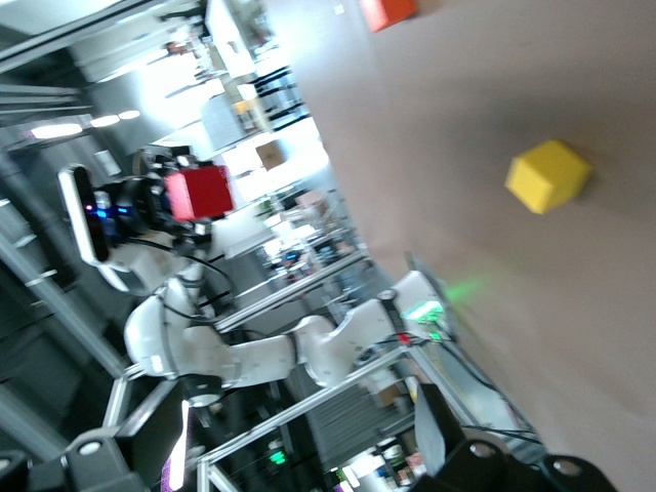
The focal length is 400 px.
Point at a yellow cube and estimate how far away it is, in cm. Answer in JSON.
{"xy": [549, 173], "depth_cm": 40.0}
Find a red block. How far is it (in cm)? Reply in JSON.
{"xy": [199, 192], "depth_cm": 33.4}
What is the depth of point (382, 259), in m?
1.486
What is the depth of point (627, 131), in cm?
34.0
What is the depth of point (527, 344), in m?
0.708
